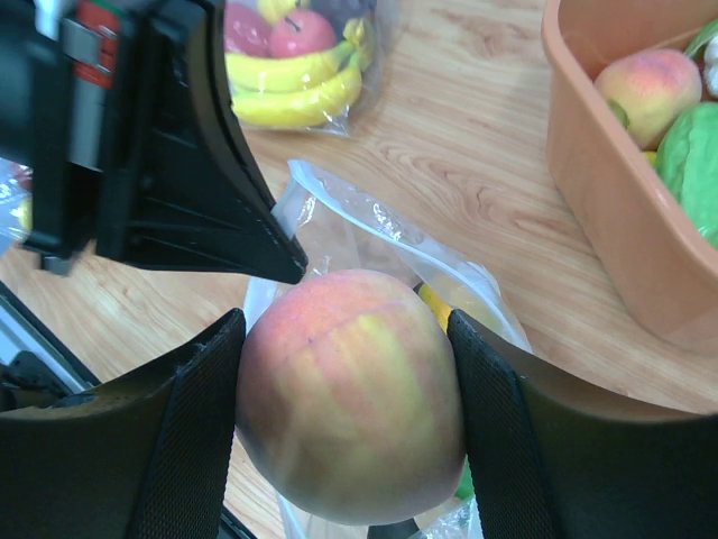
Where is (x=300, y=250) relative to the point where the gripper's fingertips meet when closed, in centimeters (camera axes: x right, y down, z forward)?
(-2.4, -2.8, 5.1)

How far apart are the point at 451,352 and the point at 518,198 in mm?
318

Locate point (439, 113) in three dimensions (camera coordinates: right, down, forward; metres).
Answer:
(0.092, -0.166, 0.468)

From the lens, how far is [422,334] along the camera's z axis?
12.4 cm

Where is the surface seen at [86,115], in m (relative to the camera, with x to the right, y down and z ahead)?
(-0.072, -0.041, 0.116)

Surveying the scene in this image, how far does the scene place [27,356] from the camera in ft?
1.599

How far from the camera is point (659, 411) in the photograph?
0.071 metres

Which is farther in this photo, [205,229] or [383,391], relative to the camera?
[205,229]

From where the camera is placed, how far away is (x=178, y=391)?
0.090 m

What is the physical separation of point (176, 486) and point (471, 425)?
7.9 centimetres

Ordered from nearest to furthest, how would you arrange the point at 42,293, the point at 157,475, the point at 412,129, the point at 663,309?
the point at 157,475 → the point at 663,309 → the point at 412,129 → the point at 42,293

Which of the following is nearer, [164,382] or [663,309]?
[164,382]

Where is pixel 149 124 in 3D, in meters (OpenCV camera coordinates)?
(-0.062, -0.043, 0.131)

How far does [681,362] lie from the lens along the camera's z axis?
326mm

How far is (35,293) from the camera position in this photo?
20.84 inches

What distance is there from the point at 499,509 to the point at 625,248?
0.237m

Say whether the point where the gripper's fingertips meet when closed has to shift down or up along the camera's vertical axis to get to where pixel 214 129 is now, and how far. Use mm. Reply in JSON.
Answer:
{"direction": "up", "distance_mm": 66}

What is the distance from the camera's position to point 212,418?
0.110 metres

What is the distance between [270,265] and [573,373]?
0.272 meters

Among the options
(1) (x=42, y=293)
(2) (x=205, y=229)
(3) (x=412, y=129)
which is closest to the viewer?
(2) (x=205, y=229)

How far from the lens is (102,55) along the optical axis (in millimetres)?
106

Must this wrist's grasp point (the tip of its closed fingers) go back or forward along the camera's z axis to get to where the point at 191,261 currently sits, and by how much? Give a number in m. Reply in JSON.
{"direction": "forward", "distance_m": 0.037}

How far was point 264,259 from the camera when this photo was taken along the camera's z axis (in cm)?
19.2

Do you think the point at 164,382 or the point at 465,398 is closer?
the point at 164,382

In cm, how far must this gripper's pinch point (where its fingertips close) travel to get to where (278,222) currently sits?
6.3

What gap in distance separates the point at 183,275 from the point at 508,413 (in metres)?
0.444
